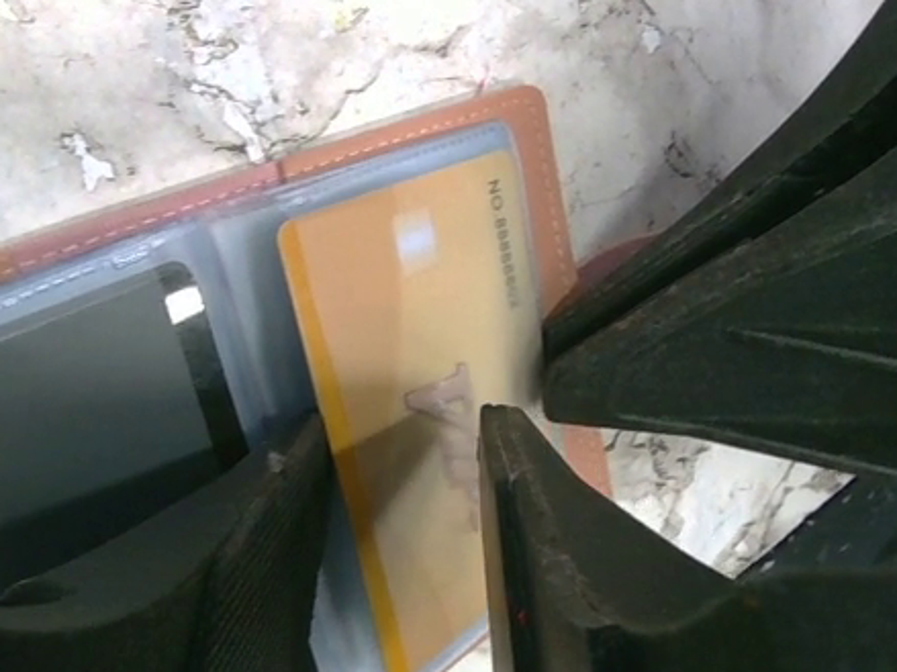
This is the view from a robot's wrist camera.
In the left-right direction, the gold credit card at x=409, y=262 is displaced from the claw by 0.1 centimetres to the right.
The gold credit card at x=409, y=262 lies ahead of the gripper tips, along the gripper axis, by 2.5 centimetres.
